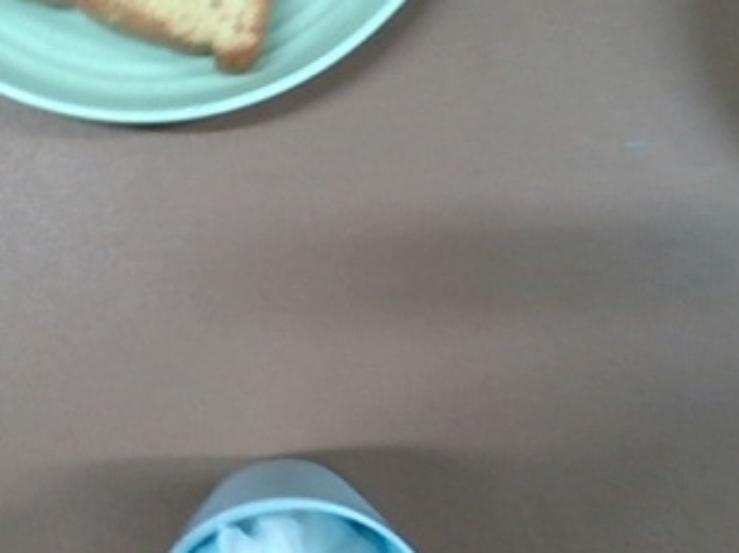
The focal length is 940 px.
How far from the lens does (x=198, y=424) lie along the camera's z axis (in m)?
0.298

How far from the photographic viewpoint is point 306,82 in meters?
0.296

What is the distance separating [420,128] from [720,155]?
0.095 metres

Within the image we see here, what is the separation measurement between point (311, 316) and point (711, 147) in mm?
136

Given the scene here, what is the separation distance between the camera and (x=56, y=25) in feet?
0.912

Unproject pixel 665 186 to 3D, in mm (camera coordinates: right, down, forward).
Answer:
(92, -27, 312)

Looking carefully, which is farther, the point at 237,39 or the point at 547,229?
the point at 547,229

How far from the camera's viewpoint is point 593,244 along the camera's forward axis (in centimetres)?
31.0

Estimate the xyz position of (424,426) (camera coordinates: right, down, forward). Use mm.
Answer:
(18, 50, 307)

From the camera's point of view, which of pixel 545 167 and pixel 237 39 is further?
pixel 545 167

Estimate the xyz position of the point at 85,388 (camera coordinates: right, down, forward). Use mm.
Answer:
(-92, 36, 293)

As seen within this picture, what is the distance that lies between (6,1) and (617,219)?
0.653 feet

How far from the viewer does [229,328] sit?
297 millimetres

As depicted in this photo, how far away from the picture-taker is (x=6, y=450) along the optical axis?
290mm

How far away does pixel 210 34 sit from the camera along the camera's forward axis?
0.876 feet

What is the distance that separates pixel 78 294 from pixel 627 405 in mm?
182

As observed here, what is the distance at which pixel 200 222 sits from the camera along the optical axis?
29.4 centimetres

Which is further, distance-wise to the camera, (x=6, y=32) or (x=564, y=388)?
(x=564, y=388)

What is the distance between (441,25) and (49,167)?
129mm

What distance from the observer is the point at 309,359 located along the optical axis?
0.988 ft

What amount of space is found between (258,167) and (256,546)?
0.117m
